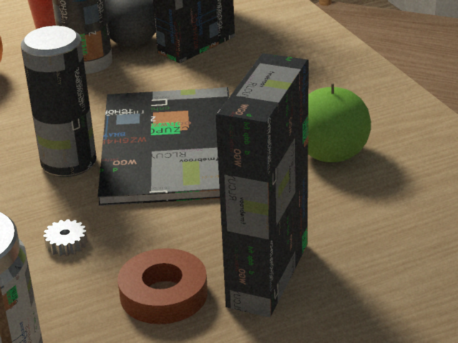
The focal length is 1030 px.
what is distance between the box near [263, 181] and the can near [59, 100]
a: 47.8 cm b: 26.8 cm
b: 26.8 cm
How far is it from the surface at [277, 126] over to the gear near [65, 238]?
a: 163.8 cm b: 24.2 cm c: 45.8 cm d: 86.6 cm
b: 24.2 cm
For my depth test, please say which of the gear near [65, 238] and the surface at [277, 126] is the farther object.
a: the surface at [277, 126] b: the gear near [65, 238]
b: the gear near [65, 238]
